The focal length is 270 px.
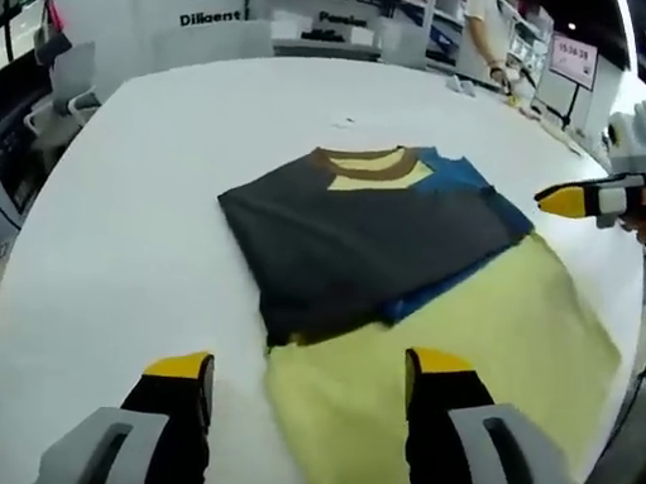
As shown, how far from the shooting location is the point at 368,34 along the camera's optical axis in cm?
176.0

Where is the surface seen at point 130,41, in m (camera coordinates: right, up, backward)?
(-1.465, 1.594, -1.234)

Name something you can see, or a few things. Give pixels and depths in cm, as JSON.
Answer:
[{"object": "soft T-shirt", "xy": [373, 248], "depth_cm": 21.0}, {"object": "smooth white table", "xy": [139, 235], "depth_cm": 19.4}, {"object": "brown ribbed collar", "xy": [363, 162], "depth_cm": 30.2}]

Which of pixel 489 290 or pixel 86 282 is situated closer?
pixel 86 282

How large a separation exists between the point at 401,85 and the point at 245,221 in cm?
69.3

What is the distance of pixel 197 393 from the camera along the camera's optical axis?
7.1cm

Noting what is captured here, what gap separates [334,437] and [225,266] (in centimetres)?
14.0

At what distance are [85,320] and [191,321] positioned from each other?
3.60 inches

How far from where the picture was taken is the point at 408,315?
0.594ft

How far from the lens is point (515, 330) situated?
18.0 cm

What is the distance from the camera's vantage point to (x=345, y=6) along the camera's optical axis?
1909 mm

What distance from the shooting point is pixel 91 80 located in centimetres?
101.3

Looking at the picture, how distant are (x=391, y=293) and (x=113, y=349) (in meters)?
0.20

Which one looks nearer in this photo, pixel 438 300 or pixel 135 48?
pixel 438 300

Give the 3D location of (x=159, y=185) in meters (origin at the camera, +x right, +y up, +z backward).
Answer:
(-0.171, 0.060, -0.240)

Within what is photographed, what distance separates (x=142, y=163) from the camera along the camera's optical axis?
264mm

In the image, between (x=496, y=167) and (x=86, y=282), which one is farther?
(x=496, y=167)

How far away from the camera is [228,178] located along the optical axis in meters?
0.26
